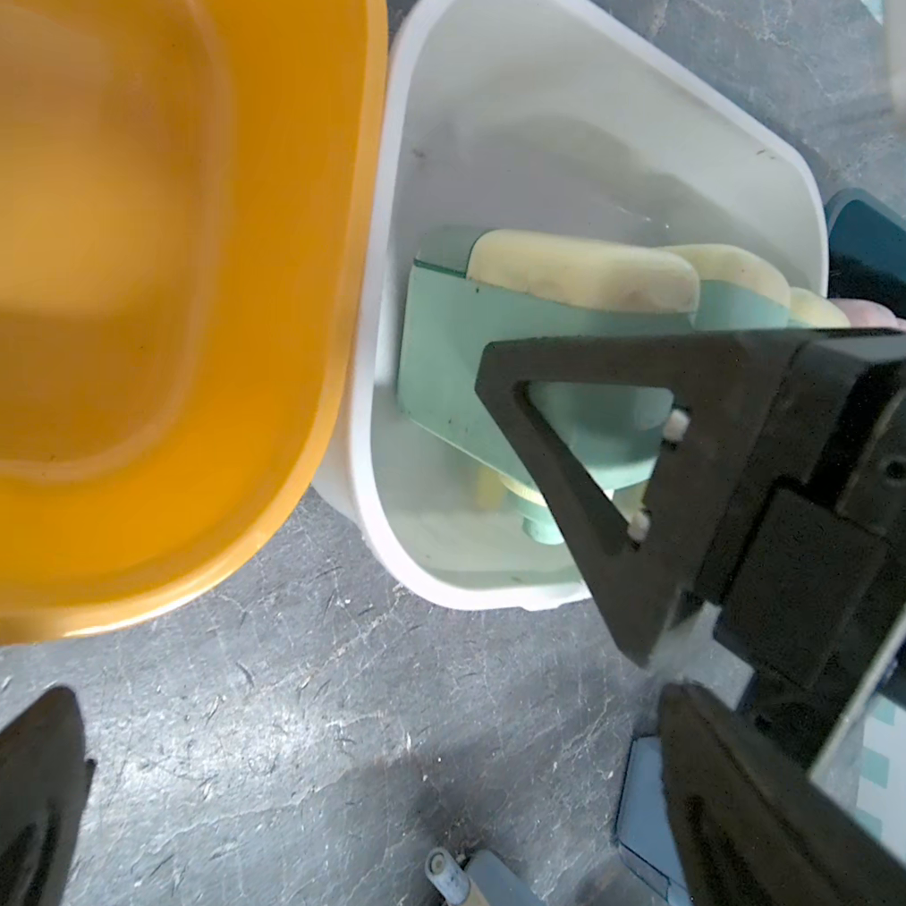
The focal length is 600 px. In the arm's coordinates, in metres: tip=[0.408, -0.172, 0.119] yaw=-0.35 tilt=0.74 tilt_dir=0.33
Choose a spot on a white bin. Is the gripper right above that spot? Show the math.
White bin: pixel (550, 128)
Spot straight below the gripper: (165, 555)
Error right in the image: about 0.138 m
Error up in the image: about 0.138 m
Image right, in the arm's axes = (cos(yaw), sin(yaw)) = (cos(-0.35), sin(-0.35)) = (0.939, -0.343)
Image up, in the arm's axes = (-sin(yaw), cos(yaw)) = (0.343, 0.939)
Move = error right * image right + error up * image up = 0.138 * (0.939, -0.343) + 0.138 * (0.343, 0.939) = (0.177, 0.082) m
Target = tip + move = (0.408, -0.172) + (0.177, 0.082) = (0.585, -0.090) m
Length of the move = sqrt(0.177^2 + 0.082^2) = 0.195 m
Lined up (within 0.02 m)? 0.195 >= 0.02, so no
